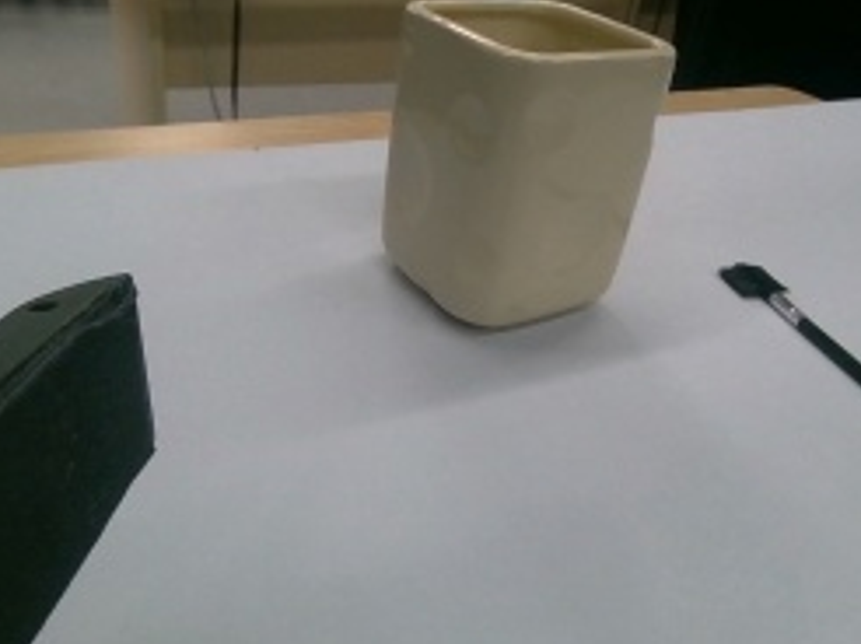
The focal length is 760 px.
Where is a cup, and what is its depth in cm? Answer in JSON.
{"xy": [523, 152], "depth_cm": 25.0}
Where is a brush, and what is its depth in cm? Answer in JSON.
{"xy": [803, 323], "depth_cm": 33.2}
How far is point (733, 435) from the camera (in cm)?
26.3
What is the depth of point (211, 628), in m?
0.18
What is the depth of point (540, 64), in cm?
23.5
